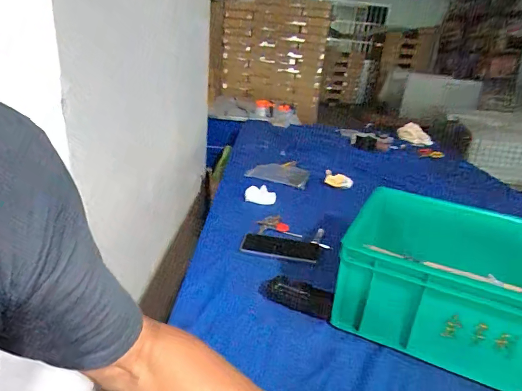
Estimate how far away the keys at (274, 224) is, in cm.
88.4
